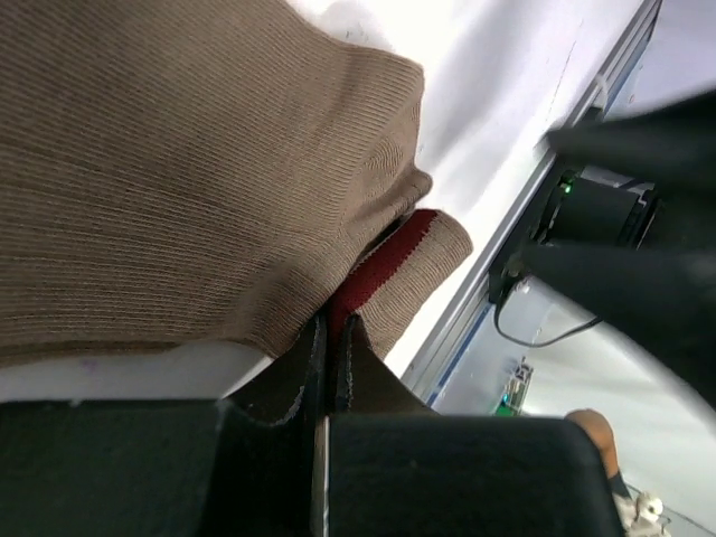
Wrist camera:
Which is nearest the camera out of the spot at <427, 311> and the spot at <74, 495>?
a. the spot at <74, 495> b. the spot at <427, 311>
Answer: a
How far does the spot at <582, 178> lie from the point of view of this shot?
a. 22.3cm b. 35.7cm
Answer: b
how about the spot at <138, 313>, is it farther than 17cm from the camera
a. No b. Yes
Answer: a
